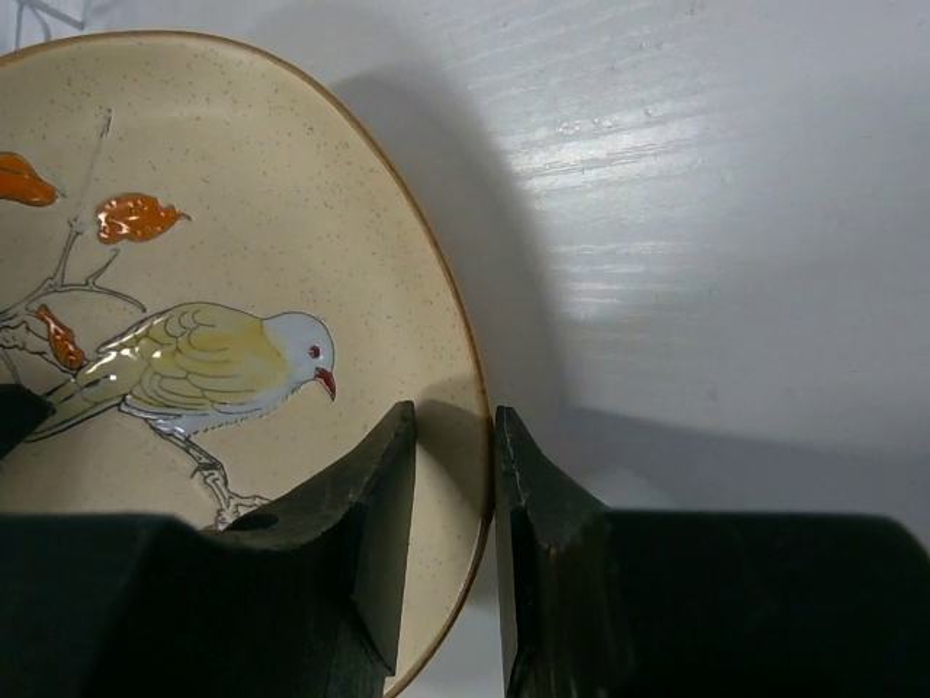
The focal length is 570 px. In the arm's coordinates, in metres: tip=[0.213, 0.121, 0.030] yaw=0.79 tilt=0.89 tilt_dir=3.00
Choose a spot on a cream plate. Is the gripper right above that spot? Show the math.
Cream plate: pixel (218, 291)
Going straight down, the gripper lands at: (456, 417)
Error right in the image ≈ -0.063 m
Error up in the image ≈ 0.031 m
Image right, in the arm's axes = (cos(yaw), sin(yaw)) = (cos(0.79), sin(0.79)) = (0.704, 0.710)
Image up, in the arm's axes = (-sin(yaw), cos(yaw)) = (-0.710, 0.704)
Move = error right × image right + error up × image up = -0.063 × (0.704, 0.710) + 0.031 × (-0.710, 0.704) = (-0.066, -0.023) m
Target = tip + move = (0.213, 0.121) + (-0.066, -0.023) = (0.147, 0.098) m
Distance to move = √((-0.066)² + (-0.023)²) = 0.070 m
Lined up (within 0.02 m)? 0.070 ≥ 0.02, so no
